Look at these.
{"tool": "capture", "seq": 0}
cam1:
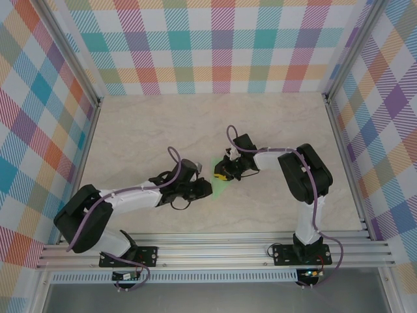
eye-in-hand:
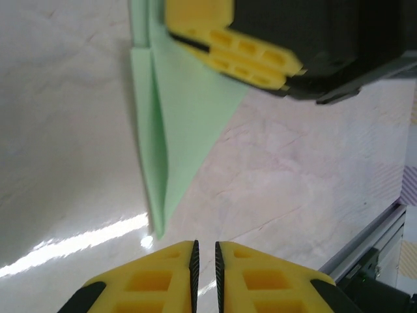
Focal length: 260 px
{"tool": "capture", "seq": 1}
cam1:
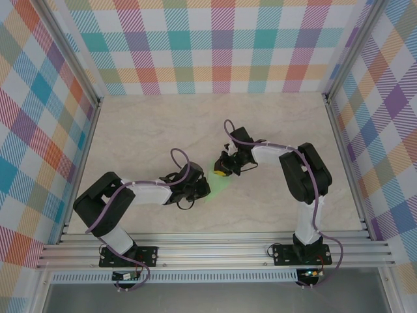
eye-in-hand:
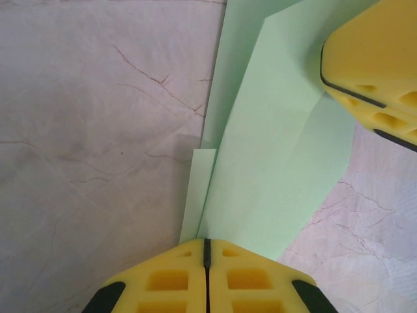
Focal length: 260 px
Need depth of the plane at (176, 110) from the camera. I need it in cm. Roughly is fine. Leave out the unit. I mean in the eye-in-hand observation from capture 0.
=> 14
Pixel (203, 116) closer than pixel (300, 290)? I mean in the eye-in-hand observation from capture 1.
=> no
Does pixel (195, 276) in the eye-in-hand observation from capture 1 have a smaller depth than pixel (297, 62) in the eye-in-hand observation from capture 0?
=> yes
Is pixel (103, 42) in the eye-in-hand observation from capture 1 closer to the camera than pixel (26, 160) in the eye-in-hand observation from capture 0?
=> yes
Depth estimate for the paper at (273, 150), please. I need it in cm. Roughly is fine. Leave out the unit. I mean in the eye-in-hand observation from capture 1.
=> 11
